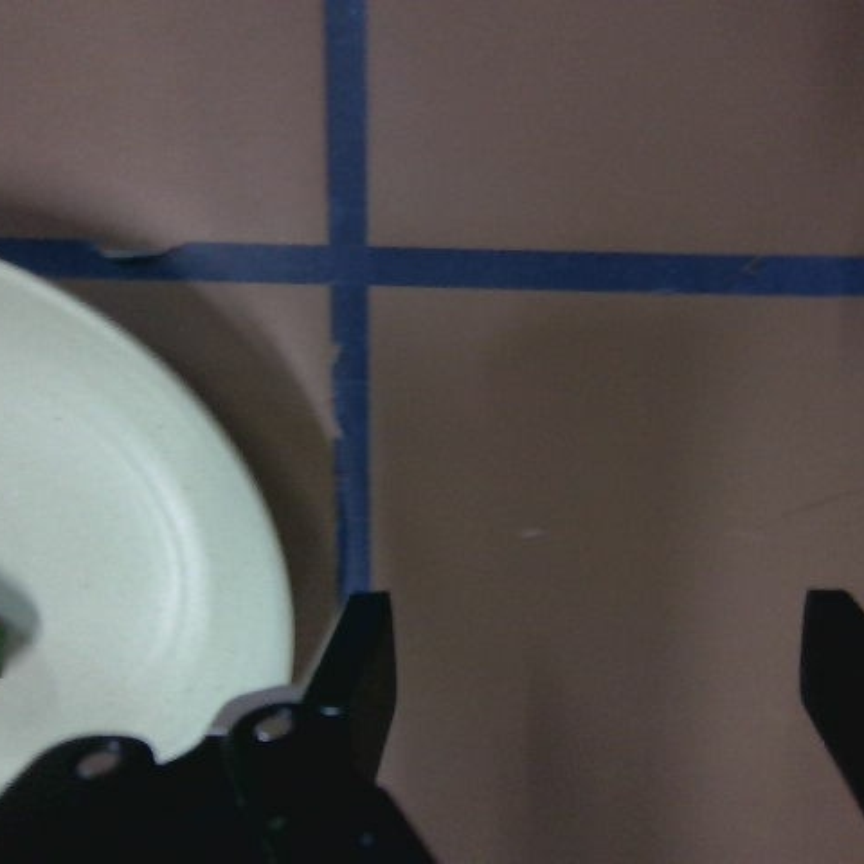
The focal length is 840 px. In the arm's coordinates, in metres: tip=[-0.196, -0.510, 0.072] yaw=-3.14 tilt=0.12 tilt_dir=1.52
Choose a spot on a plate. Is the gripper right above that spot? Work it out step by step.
Plate: pixel (108, 521)
Spot straight below the gripper: (585, 483)
Offset right in the image ≈ -0.129 m
Offset up in the image ≈ -0.006 m
Image right, in the arm's axes = (cos(yaw), sin(yaw)) = (cos(-3.14), sin(-3.14)) = (-1.000, -0.002)
Image up, in the arm's axes = (-sin(yaw), cos(yaw)) = (0.002, -1.000)
Move = offset right · image right + offset up · image up = -0.129 · (-1.000, -0.002) + (-0.006) · (0.002, -1.000) = (0.129, 0.006) m
New position = tip + move = (-0.196, -0.510) + (0.129, 0.006) = (-0.067, -0.504) m
Distance to move = √(0.129² + 0.006²) = 0.129 m
Lined up (within 0.02 m)? 0.129 ≥ 0.02, so no
